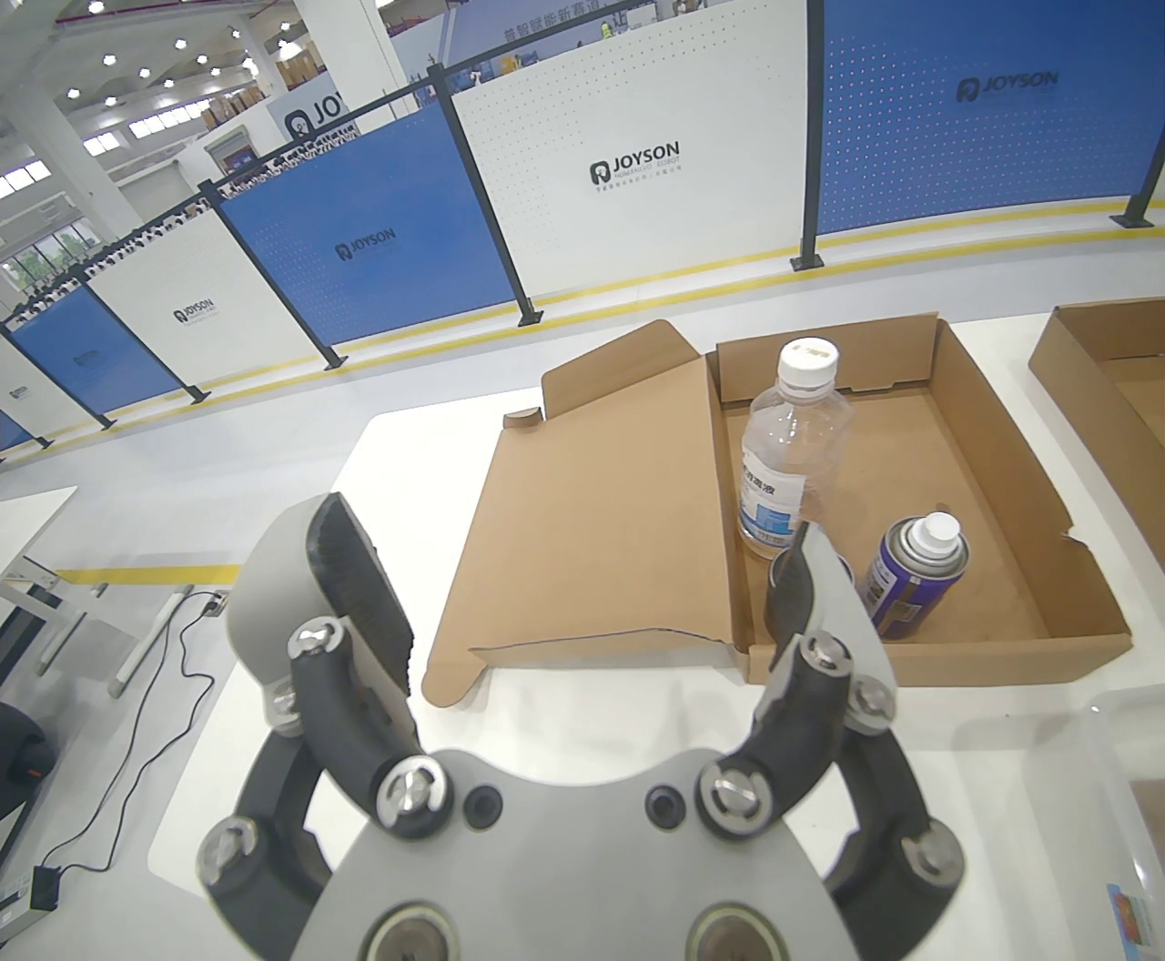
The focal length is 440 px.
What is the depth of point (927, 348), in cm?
39.8
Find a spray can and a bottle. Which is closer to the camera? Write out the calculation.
Spray can: at (912, 573), depth: about 23.7 cm
Bottle: at (792, 453), depth: about 26.2 cm
Compare the depths: 23.7 < 26.2
Answer: spray can
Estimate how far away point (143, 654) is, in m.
1.571
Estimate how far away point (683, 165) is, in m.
1.872
